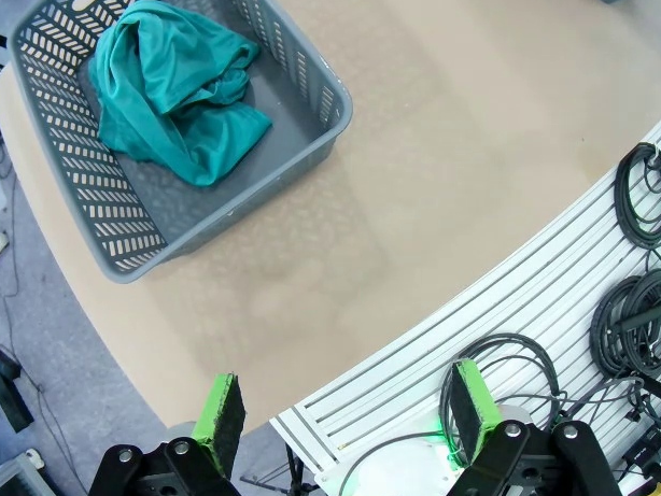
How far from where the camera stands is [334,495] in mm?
538

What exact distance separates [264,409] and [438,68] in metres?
0.416

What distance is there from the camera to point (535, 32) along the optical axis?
14.77 inches

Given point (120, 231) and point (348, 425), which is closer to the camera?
point (120, 231)

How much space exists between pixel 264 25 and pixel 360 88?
12.0 cm

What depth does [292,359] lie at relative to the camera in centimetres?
39.4

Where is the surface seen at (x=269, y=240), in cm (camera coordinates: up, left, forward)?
(0.8, 6.1, 38.8)

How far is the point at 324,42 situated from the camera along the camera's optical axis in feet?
1.236

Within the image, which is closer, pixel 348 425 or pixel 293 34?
pixel 293 34

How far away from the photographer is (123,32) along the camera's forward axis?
0.232m

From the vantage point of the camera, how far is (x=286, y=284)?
39.0 cm

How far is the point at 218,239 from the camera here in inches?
15.24

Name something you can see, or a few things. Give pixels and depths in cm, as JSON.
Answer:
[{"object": "shirt", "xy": [179, 94], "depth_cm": 29.0}]

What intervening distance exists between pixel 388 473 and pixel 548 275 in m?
0.383

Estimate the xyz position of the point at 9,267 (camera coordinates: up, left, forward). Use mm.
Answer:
(-80, 1387, 1268)

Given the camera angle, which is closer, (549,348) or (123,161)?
(123,161)

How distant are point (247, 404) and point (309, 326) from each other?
11.4 cm

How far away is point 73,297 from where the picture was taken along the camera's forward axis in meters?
1.280
